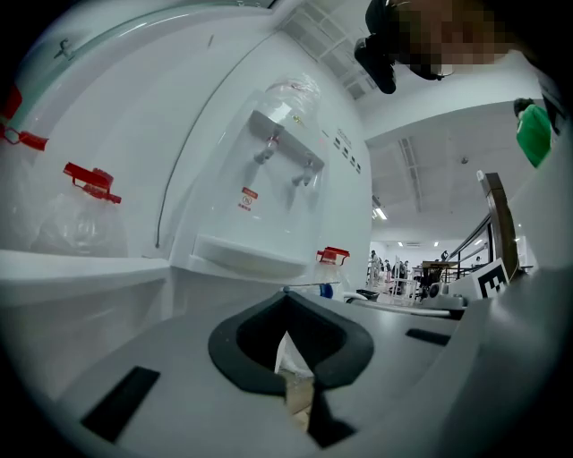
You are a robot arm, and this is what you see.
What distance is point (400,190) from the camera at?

3.709m

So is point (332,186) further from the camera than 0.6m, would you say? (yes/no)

yes

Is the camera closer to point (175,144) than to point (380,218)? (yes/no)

yes

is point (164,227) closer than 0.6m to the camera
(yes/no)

yes

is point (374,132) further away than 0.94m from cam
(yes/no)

yes

